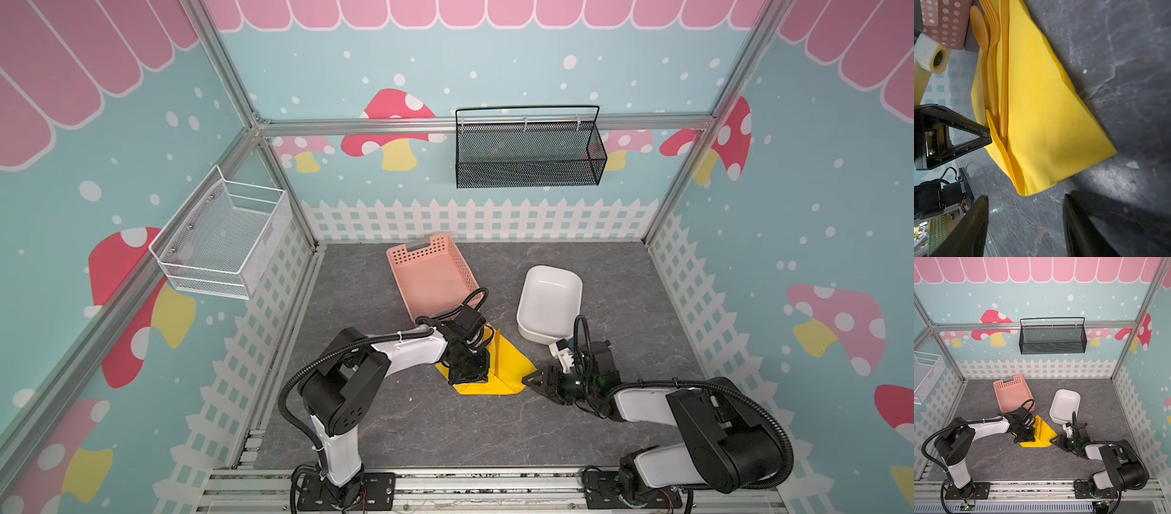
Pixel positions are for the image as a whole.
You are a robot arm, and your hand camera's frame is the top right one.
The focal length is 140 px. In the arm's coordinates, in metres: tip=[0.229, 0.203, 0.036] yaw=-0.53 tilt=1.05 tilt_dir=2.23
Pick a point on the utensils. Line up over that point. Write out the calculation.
Utensils: at (994, 66)
Where the gripper would land: (1052, 192)
Offset right in the image ≈ -0.095 m
Offset up in the image ≈ 0.102 m
Image right, in the arm's axes = (cos(yaw), sin(yaw)) = (cos(-0.53), sin(-0.53)) = (0.863, -0.506)
Image up, in the arm's axes = (-sin(yaw), cos(yaw)) = (0.506, 0.863)
Move = offset right · image right + offset up · image up = -0.095 · (0.863, -0.506) + 0.102 · (0.506, 0.863) = (-0.030, 0.136) m
Target = tip + move = (0.229, 0.203) + (-0.030, 0.136) = (0.199, 0.339) m
Length of the move = √((-0.030)² + 0.136²) = 0.139 m
Lined up before moving (within 0.02 m)? 0.139 ≥ 0.02, so no
